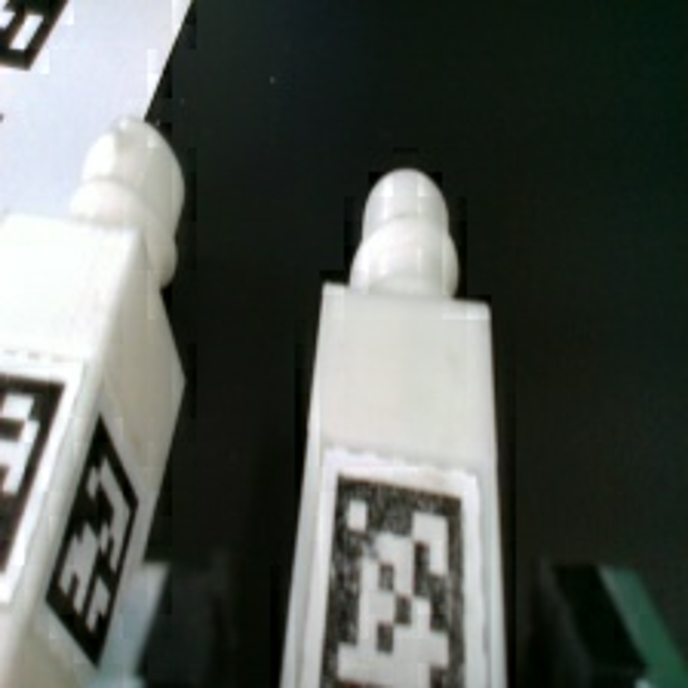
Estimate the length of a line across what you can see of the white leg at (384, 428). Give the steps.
Physical span ≈ 3.1 cm
Endpoints: (308, 428), (496, 428)
Span in pixels = 496 - 308 = 188 px
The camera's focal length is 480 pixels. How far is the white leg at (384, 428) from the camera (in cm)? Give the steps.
Distance from the camera = focal length × physical span / span in pixels = 480 × 3.1 / 188 = 7.9 cm
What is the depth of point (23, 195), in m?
0.14
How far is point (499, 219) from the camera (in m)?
0.14
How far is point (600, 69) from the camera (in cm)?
16.1
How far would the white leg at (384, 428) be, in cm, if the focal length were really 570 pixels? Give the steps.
Distance from the camera = focal length × physical span / span in pixels = 570 × 3.1 / 188 = 9.4 cm
